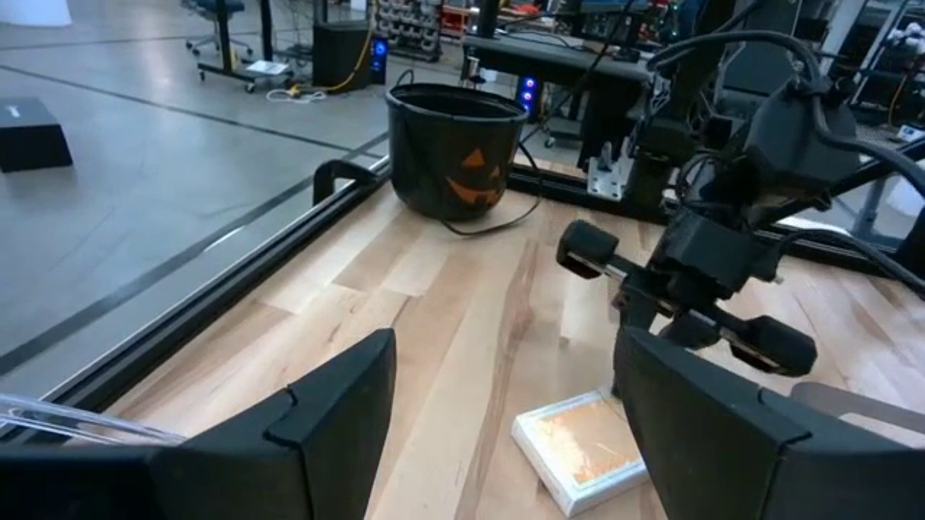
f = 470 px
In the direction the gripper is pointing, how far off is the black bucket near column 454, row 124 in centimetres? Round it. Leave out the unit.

43

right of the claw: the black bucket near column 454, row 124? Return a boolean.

false

